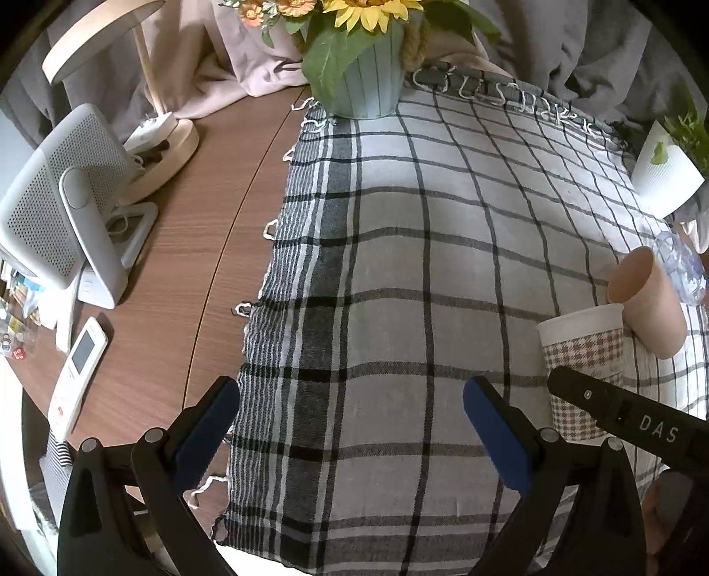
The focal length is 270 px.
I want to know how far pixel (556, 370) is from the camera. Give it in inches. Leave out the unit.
5.0
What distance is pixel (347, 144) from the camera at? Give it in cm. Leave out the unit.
26.9
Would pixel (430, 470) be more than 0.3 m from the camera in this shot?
no
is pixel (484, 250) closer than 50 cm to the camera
yes
